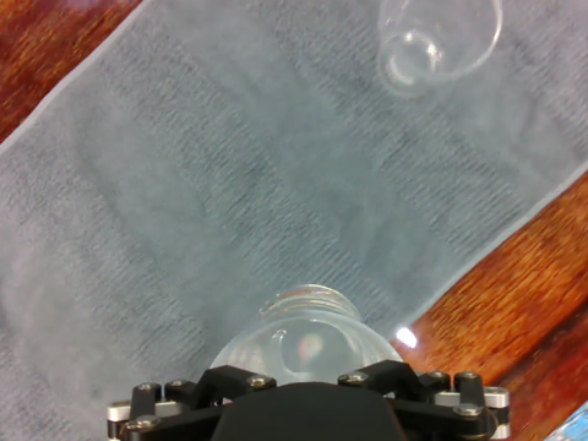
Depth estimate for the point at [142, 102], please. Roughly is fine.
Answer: 0.44m
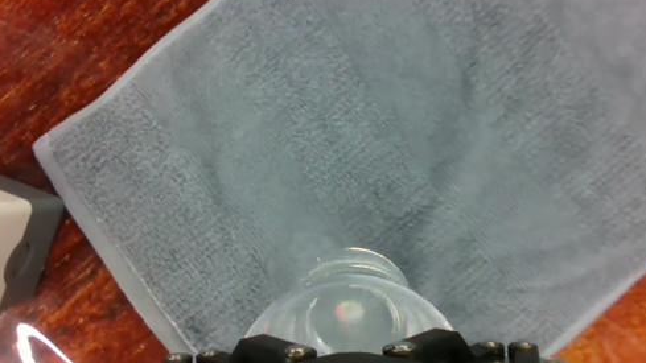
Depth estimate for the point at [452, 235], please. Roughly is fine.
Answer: 0.39m
